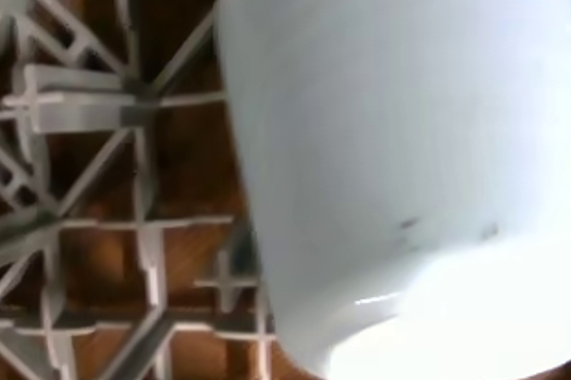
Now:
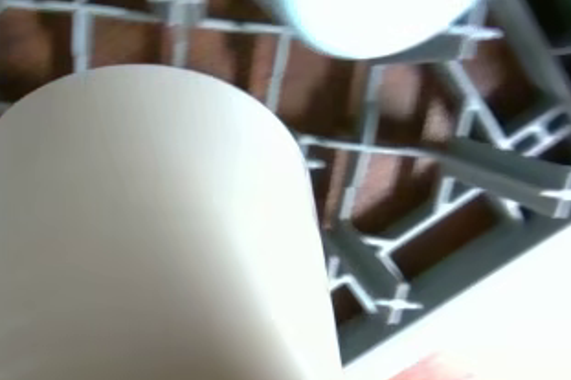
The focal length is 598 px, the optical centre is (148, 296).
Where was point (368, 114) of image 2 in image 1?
hidden
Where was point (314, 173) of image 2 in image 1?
hidden
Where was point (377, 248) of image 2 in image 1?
out of view
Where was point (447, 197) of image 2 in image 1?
out of view
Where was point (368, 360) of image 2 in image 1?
out of view
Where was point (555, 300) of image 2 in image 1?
out of view
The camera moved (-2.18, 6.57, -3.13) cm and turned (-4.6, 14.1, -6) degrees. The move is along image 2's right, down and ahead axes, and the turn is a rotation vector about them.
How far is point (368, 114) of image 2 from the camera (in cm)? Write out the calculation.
In image 1: hidden, so can't triangulate
Depth ~ 24.0 cm
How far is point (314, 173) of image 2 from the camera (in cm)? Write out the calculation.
In image 1: hidden, so can't triangulate
Depth ~ 25.1 cm
